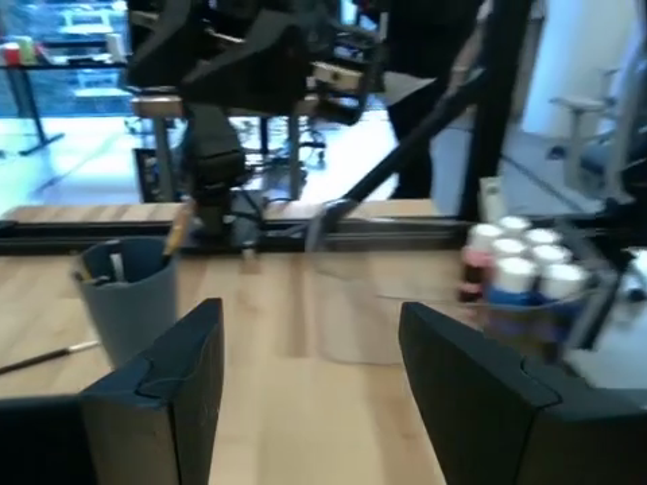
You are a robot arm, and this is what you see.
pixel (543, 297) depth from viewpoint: 39.2 cm.
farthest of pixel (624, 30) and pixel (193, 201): Pixel (624, 30).
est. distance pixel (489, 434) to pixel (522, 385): 1.0 cm.
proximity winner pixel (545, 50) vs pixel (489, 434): Pixel (489, 434).
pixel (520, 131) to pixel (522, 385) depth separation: 445.3 cm.
